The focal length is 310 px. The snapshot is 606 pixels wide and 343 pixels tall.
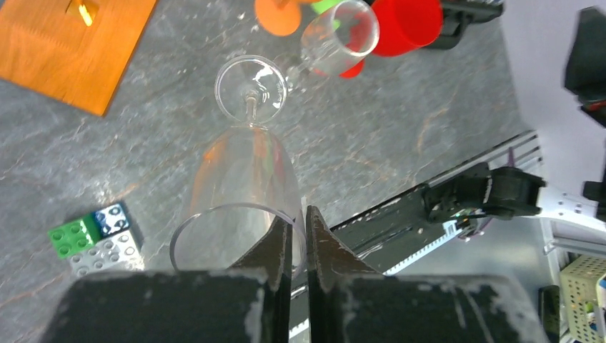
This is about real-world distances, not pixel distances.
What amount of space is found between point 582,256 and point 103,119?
113.1cm

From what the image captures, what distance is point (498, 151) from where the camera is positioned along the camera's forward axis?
690 mm

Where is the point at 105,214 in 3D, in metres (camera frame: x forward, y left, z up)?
(0.358, 0.237, -0.049)

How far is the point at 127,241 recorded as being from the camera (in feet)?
1.144

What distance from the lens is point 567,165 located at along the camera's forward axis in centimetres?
72.2

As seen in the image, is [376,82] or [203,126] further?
[376,82]

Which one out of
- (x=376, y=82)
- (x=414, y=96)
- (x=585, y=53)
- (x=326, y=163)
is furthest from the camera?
(x=414, y=96)

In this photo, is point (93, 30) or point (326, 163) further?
point (326, 163)

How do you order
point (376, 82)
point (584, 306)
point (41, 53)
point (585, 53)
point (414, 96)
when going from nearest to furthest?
point (585, 53)
point (41, 53)
point (376, 82)
point (414, 96)
point (584, 306)

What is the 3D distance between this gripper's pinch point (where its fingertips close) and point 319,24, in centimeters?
25.1

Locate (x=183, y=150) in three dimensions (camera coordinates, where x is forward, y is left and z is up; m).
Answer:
(0.412, 0.167, 0.030)

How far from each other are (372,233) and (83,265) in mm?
416

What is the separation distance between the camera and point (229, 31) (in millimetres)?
437

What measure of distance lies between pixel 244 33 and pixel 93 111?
0.736 feet

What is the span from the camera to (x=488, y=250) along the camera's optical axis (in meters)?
0.679

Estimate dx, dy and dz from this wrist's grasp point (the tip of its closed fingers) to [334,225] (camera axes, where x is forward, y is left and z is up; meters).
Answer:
(0.362, -0.045, -0.069)

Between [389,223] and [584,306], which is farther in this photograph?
[584,306]

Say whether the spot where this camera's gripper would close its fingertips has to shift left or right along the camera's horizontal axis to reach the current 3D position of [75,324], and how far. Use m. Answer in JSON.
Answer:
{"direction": "left", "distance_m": 0.021}

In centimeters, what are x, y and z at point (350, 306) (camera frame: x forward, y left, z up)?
(3.2, -0.4, -1.4)

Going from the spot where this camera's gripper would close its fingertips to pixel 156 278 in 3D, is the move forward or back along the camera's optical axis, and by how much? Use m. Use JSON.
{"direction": "back", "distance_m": 0.116}

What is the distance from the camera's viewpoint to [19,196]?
13.37 inches

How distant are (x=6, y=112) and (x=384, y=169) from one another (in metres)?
0.522

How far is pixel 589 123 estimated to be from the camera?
0.654 metres

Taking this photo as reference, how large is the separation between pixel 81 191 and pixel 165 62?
19.0 centimetres

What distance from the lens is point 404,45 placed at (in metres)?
0.380

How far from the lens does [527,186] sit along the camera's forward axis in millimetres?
502

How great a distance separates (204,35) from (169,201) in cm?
23.1
